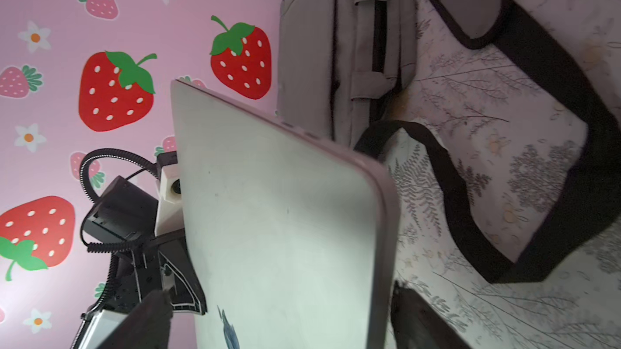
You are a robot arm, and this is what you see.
- I'd like the distance from the camera to the bag located at column 347, row 19. In cm, please. Number only.
= 46.1
- The bag located at column 347, row 19: does the gripper go up or down in its camera picture to point straight at it?
= up
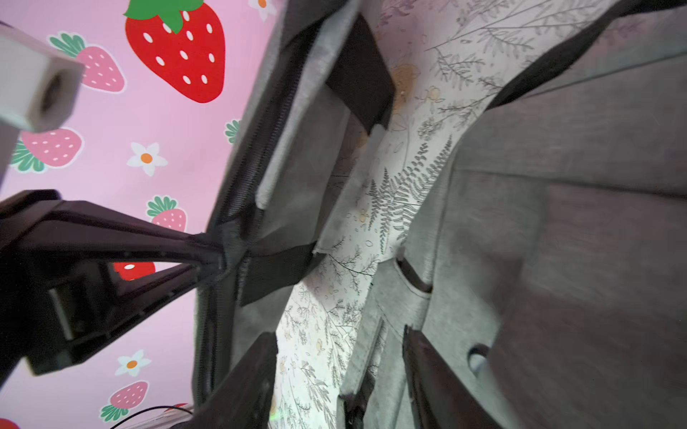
- I'd like the distance from the camera to the bag located at column 528, row 300. In cm, please. Number only.
= 8.6
- The bag located at column 528, row 300: does the gripper go up or down in its camera picture to point straight at it?
= up
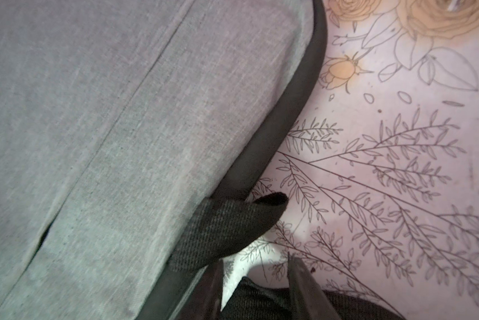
- I'd like the distance from the camera to the grey cloth located at column 135, row 91. In cm, please. Number only.
= 9.6
- The grey cloth located at column 135, row 91: does the gripper go up or down in its camera picture to point straight at it?
= up
